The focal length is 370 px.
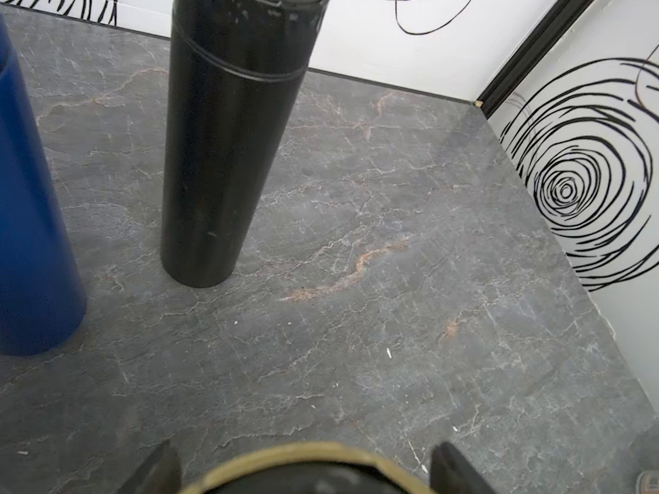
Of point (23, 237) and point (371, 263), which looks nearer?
point (23, 237)

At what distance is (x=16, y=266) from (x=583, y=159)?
0.689 metres

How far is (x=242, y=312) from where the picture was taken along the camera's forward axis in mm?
306

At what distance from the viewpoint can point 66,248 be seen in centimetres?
20.2

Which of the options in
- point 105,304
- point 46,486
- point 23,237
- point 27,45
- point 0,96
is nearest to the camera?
point 0,96

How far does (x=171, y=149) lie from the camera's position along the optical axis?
20.2 centimetres

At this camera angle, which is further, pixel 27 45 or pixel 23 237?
pixel 27 45

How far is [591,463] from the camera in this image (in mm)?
376

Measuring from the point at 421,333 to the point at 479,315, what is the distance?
0.087 metres

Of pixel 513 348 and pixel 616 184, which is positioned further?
pixel 616 184

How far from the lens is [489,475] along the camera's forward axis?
32.5 cm

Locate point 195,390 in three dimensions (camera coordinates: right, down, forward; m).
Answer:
(-0.098, 0.098, 0.262)

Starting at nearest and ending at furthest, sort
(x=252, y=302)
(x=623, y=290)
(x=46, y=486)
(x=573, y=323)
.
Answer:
(x=46, y=486) < (x=252, y=302) < (x=573, y=323) < (x=623, y=290)

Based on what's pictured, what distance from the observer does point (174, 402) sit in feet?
0.829

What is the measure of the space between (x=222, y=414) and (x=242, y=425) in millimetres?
16

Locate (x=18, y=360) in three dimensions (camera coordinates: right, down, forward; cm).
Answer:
(-20.3, 6.9, 22.6)

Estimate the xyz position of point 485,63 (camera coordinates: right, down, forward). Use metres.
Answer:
(0.265, -0.295, 0.650)

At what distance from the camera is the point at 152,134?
1.176 ft

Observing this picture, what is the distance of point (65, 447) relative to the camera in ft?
0.707

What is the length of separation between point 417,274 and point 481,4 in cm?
41.6

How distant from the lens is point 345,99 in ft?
1.713

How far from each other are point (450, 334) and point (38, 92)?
1.504 feet

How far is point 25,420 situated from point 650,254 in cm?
68.0
